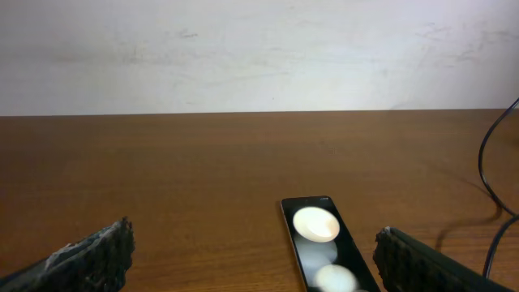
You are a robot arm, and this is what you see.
the phone at <334, 270> left/right of gripper: right
required vertical TCP shift to the phone at <334, 270>, wrist frame (centimetres; positive means down): 16.3
forward distance from fingertips along the gripper's pointing direction to the phone at <334, 270> (centimetres): 11.7
